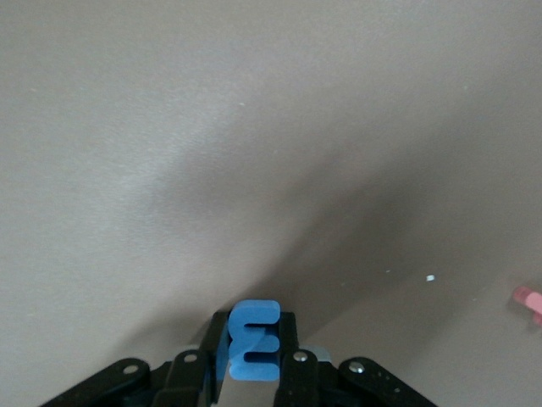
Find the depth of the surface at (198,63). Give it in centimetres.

14.6 centimetres

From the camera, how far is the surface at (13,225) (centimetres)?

14.5 centimetres

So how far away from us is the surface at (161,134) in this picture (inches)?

5.8 inches

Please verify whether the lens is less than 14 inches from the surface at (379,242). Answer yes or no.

Yes

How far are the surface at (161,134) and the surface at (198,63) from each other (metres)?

0.036 metres

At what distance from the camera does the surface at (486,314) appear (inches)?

6.7 inches

